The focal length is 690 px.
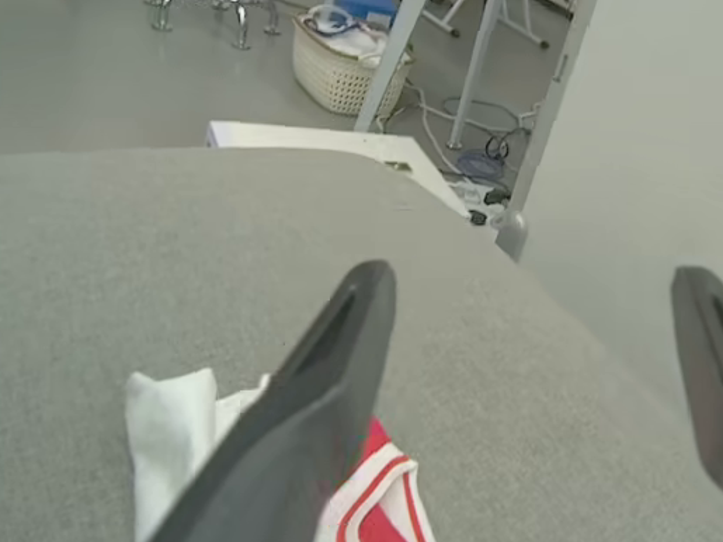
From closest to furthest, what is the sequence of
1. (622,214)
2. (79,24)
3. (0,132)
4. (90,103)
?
1. (622,214)
2. (0,132)
3. (90,103)
4. (79,24)

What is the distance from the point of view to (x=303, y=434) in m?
0.08

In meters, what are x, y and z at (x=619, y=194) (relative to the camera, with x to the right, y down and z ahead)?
(0.277, -0.081, 0.705)

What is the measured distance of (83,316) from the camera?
15.96 inches

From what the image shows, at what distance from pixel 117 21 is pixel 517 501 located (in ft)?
6.20

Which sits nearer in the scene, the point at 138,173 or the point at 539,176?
the point at 138,173

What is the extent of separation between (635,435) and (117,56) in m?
1.60

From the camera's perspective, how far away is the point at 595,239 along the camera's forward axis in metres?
0.75

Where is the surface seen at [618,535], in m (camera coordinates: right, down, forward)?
(0.126, 0.131, 0.330)

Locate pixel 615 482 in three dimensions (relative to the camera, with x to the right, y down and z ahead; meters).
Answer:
(0.136, 0.115, 0.361)

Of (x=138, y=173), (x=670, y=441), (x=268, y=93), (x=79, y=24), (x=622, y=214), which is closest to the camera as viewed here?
(x=670, y=441)

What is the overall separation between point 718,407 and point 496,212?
4.092 feet

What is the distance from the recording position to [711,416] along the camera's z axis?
3.21 inches

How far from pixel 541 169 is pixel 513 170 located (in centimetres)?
77.3

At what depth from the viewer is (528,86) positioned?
2093 mm

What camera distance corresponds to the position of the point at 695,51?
0.59 metres

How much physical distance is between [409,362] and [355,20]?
59.40 inches

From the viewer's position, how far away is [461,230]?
0.58m

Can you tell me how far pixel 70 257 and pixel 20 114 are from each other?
3.567 feet

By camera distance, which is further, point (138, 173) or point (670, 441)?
point (138, 173)

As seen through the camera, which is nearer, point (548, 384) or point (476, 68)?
point (548, 384)

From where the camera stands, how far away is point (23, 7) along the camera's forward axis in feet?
6.17

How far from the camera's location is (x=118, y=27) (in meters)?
1.88
